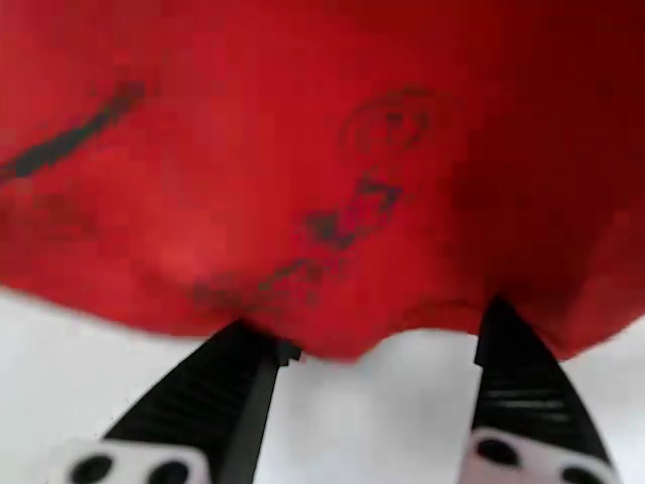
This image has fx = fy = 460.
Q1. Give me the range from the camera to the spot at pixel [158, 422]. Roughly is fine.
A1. 0.08 metres.

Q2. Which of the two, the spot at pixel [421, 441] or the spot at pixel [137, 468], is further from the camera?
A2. The spot at pixel [421, 441].

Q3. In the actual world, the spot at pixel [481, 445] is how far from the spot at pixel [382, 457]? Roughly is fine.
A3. 0.11 metres.

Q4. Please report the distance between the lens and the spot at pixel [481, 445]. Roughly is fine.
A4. 0.08 metres.

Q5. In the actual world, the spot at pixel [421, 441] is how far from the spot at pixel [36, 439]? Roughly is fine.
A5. 0.15 metres.

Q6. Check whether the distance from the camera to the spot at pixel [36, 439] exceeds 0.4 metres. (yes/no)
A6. No.

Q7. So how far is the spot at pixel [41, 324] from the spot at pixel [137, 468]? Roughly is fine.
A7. 0.12 metres.

